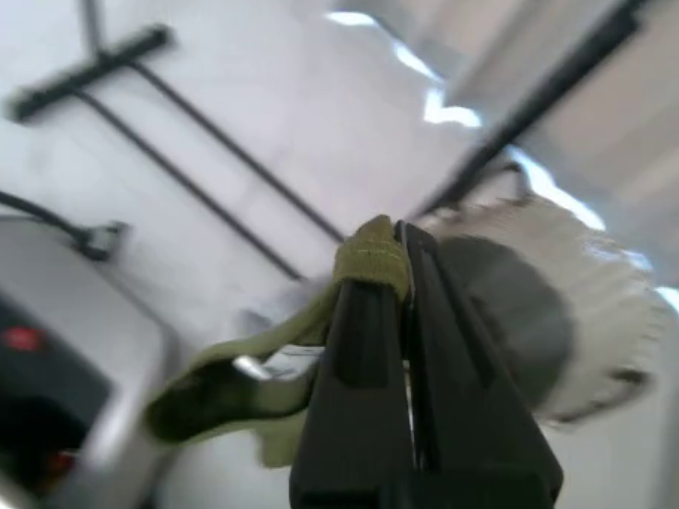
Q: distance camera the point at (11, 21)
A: 103.1 centimeters
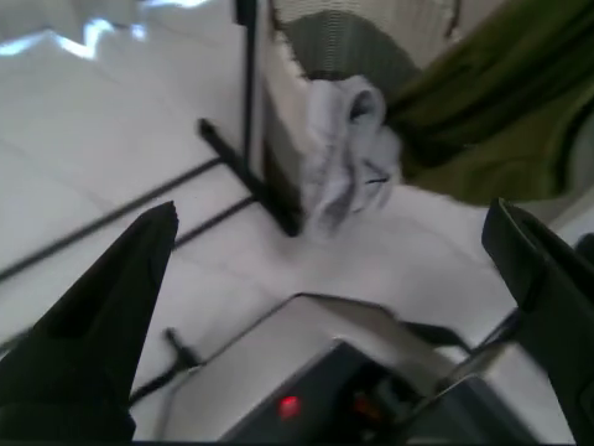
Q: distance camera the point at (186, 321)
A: 83.8 centimeters
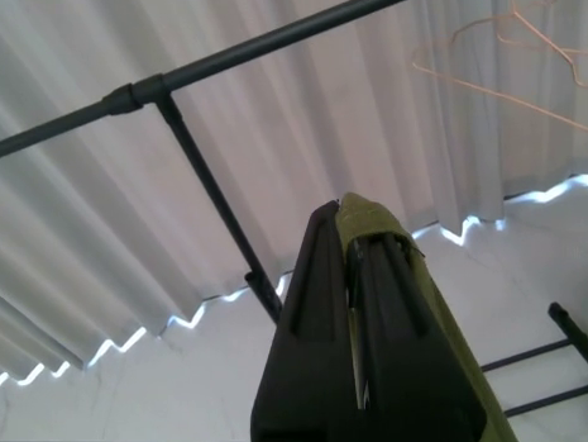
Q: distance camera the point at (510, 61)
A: 127.2 centimeters
